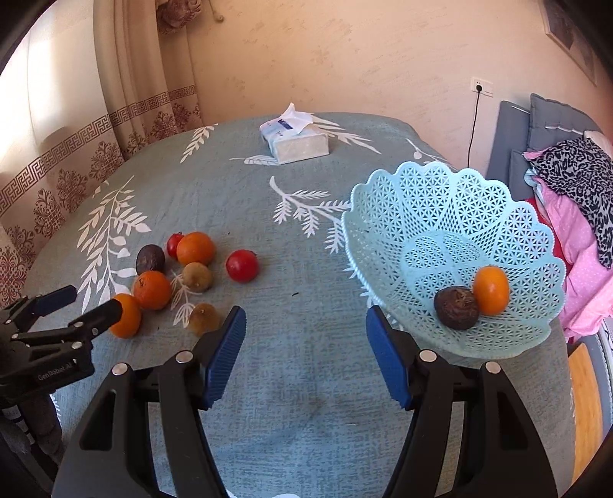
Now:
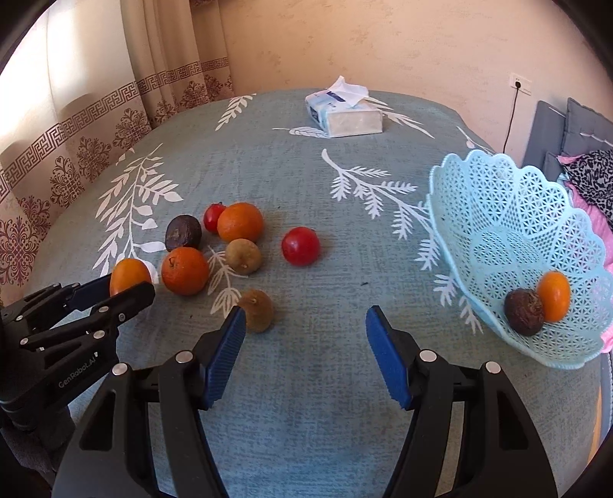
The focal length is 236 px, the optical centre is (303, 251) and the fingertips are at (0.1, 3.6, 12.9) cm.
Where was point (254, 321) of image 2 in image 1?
[203, 328]
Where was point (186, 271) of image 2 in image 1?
[152, 290]
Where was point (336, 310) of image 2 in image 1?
[271, 317]
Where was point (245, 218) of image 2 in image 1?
[197, 245]
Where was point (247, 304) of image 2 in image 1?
[197, 314]
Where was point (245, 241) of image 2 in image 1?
[197, 264]
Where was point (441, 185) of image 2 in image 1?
[367, 201]
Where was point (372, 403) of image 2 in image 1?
[302, 394]
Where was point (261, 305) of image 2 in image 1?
[207, 315]
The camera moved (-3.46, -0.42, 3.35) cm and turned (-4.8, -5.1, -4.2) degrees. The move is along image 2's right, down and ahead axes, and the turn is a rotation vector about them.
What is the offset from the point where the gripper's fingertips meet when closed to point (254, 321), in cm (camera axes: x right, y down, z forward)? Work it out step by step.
In image 1: (203, 328)
Lens distortion: too large to triangulate
Depth ≈ 13.7 cm
Right of the camera ≈ -3.0 cm
Down from the camera ≈ 4.3 cm
From the fingertips = (right, down, depth) - fingertips = (-3.0, 4.3, 13.7) - (0.1, 3.6, 12.9) = (-3.1, 0.7, 0.8) cm
Would the fingertips close on that exact spot? maybe
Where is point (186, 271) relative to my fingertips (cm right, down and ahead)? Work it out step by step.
In image 1: (152, 290)
Lens distortion: too large to triangulate
Depth ≈ 15.3 cm
Right of the camera ≈ -8.4 cm
Down from the camera ≈ 1.4 cm
From the fingertips = (right, down, depth) - fingertips = (-8.4, 1.4, 15.3) - (0.1, 3.6, 12.9) = (-8.5, -2.2, 2.4) cm
Would the fingertips close on that exact spot? no
